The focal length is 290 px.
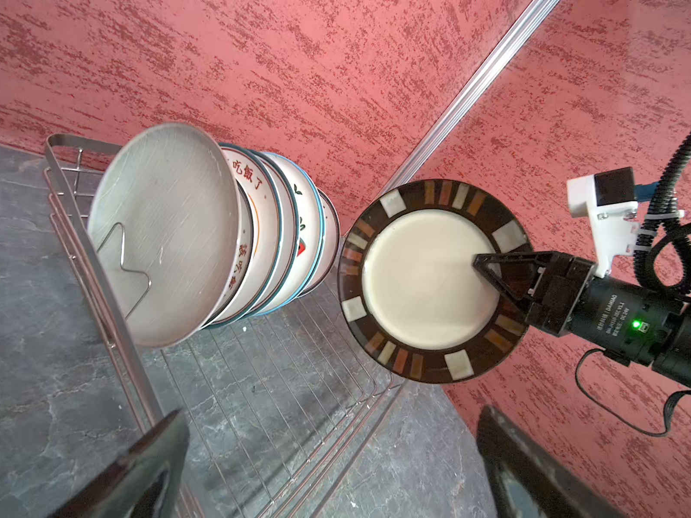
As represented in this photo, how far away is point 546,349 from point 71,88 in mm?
917

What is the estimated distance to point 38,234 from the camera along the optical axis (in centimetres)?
31.3

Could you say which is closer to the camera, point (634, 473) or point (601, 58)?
point (634, 473)

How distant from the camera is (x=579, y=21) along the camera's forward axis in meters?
0.649

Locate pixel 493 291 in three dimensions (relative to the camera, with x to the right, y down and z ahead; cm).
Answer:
(16.1, 3.3, 32.7)

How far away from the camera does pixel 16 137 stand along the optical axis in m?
0.380

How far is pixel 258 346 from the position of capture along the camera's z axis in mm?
413

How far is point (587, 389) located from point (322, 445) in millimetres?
542

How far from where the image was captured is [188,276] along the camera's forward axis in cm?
27.0

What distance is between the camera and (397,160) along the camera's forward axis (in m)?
0.828

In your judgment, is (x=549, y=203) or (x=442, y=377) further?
(x=549, y=203)

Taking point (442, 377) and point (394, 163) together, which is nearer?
point (442, 377)

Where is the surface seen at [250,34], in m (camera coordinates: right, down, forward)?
(-0.143, -0.316, 0.430)

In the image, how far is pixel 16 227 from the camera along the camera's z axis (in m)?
0.303

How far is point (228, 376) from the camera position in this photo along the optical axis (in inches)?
13.90

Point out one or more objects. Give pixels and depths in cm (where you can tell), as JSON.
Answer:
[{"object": "dark-rimmed plate", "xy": [423, 287], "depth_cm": 36.3}, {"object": "plain grey-white plate", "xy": [163, 233], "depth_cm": 28.7}, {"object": "red-lettered plate", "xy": [245, 188]}]

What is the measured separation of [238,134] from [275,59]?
136mm

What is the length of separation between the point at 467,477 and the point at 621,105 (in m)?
0.724
